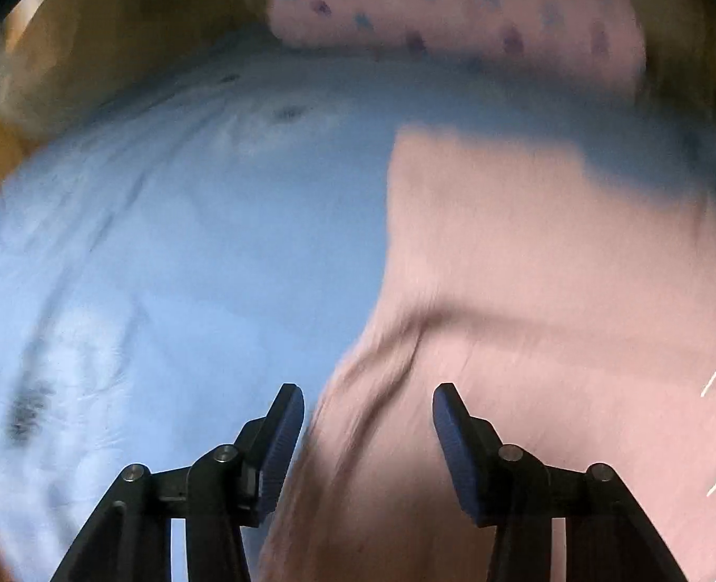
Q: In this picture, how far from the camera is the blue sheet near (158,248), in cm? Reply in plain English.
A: Looking through the camera, the blue sheet near (158,248) is about 20.6 centimetres away.
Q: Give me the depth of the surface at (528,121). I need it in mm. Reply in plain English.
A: The surface at (528,121) lies at roughly 346 millimetres from the camera.
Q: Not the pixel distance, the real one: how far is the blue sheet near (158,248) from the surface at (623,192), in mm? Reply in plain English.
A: The straight-line distance between the blue sheet near (158,248) and the surface at (623,192) is 430 millimetres.
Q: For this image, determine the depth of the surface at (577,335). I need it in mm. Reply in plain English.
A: The surface at (577,335) lies at roughly 145 millimetres from the camera.
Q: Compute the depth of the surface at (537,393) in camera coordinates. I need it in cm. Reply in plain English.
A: In camera coordinates, the surface at (537,393) has a depth of 12.7 centimetres.
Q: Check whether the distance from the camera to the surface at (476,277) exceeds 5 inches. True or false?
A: true
